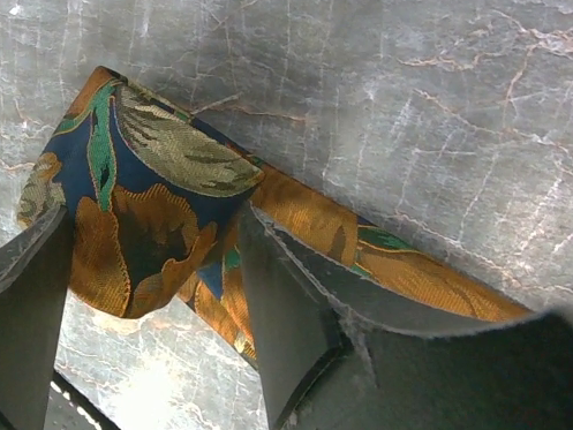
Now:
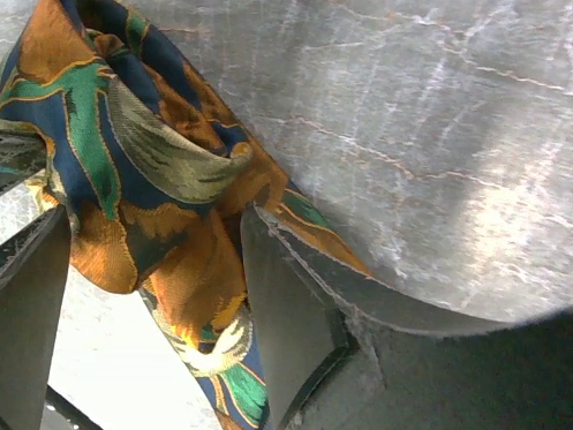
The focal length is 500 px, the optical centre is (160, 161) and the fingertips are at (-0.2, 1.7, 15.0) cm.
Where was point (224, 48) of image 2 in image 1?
[330, 140]
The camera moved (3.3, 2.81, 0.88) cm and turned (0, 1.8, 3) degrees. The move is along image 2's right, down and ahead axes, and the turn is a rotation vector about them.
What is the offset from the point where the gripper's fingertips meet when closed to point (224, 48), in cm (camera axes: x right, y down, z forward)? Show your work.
Same point in image 1: (330, 140)
Lens distortion: small
Without the rotation = (330, 140) rotated by (0, -1.8, -3) degrees = (311, 132)
Parallax in x = 311 - 224 = 87 px
Pixels from centre = 311 - 160 = 151 px
Depth = (focal length * move right - pixels from centre * move ahead) / parallax = (500 * 3.3 - 151 * 0.88) / 87 = (1650 - 132.88) / 87 = 1517.12 / 87 = 17.4 cm
Right of the camera = (x - centre x) * depth / focal length = (224 - 160) * 17.4 / 500 = 2.2 cm
Down from the camera = (y - centre y) * depth / focal length = (48 - 161) * 17.4 / 500 = -3.9 cm
Offset = (right, down, depth) - fingertips = (2.2, -3.9, 17.4) - (-0.2, 1.7, 15.0) = (2.4, -5.6, 2.4) cm
Between the fingers? no
